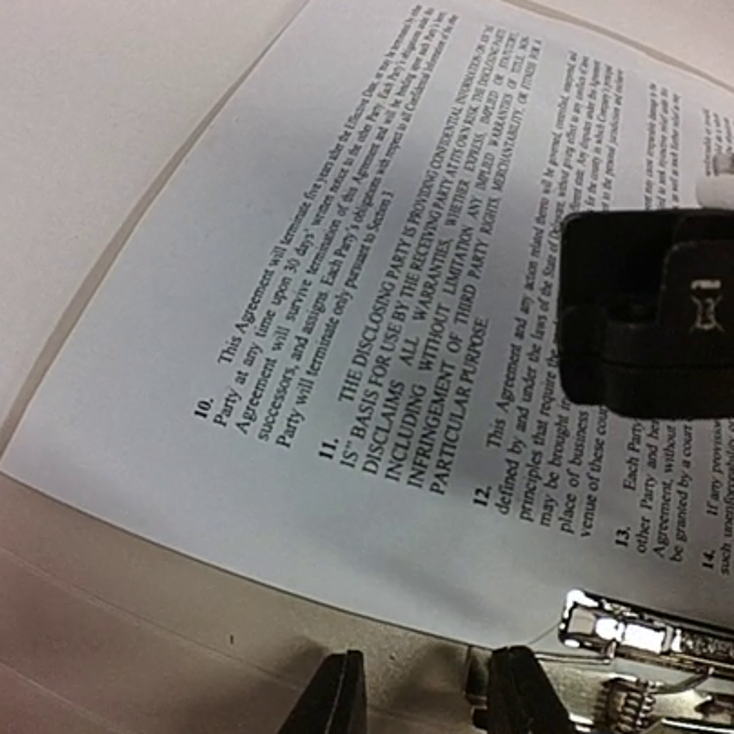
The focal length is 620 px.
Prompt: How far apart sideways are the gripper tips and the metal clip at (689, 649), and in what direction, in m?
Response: right 0.05 m

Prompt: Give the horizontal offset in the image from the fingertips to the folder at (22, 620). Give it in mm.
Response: left 74 mm

